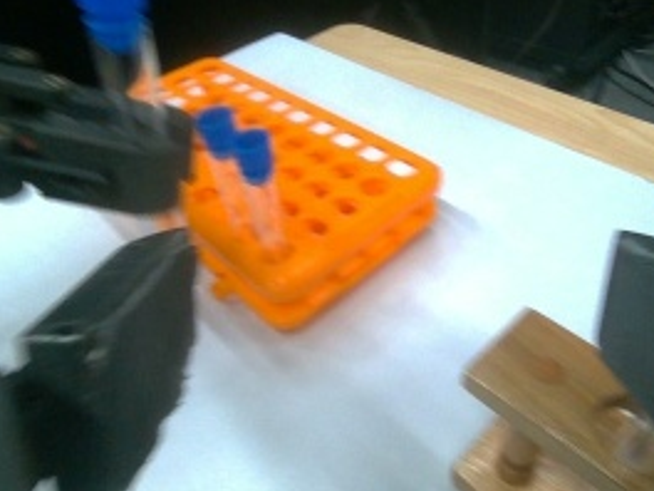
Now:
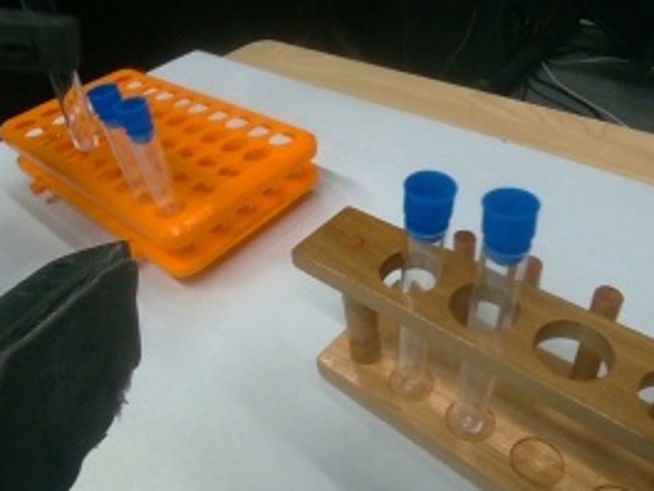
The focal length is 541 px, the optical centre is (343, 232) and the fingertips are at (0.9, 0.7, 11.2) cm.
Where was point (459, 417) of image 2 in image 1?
out of view
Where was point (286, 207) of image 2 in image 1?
[399, 247]
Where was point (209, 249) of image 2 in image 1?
[314, 298]
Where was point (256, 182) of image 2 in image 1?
[376, 224]
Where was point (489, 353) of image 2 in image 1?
out of view
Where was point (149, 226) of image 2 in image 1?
[253, 271]
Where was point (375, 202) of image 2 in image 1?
[496, 244]
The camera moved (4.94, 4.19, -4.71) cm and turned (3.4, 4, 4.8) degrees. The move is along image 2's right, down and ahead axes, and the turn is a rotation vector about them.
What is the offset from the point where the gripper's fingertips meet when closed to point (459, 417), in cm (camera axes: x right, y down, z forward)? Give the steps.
Same point in image 1: out of view, so can't triangulate
Depth ≈ 21.8 cm
Right of the camera = (x - centre x) * depth / focal length = (459 - 343) * 21.8 / 541 = 4.7 cm
Down from the camera = (y - centre y) * depth / focal length = (417 - 232) * 21.8 / 541 = 7.5 cm
Offset = (right, down, depth) - fingertips = (4.7, 7.5, 21.8) - (0.9, 0.7, 11.2) = (3.8, 6.8, 10.6) cm
Between the fingers? no
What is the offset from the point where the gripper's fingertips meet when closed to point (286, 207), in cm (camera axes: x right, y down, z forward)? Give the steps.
Same point in image 1: (399, 247)
Lens distortion: small
With the camera's turn undone = (399, 247) rotated by (-3.4, -4, -4.8) degrees = (364, 276)
Shift in x = 364 - 286 = 78 px
Pixels from centre = 364 - 343 = 21 px
Depth = (focal length * move right - pixels from centre * move ahead) / shift = (541 * 4.94 - 21 * (-4.71)) / 78 = (2672.54 - (-98.91)) / 78 = 2771.45 / 78 = 35.5 cm
Right of the camera = (x - centre x) * depth / focal length = (286 - 343) * 35.5 / 541 = -3.7 cm
Down from the camera = (y - centre y) * depth / focal length = (207 - 232) * 35.5 / 541 = -1.6 cm
Offset = (right, down, depth) - fingertips = (-3.7, -1.6, 35.5) - (0.9, 0.7, 11.2) = (-4.6, -2.3, 24.3) cm
Between the fingers? no
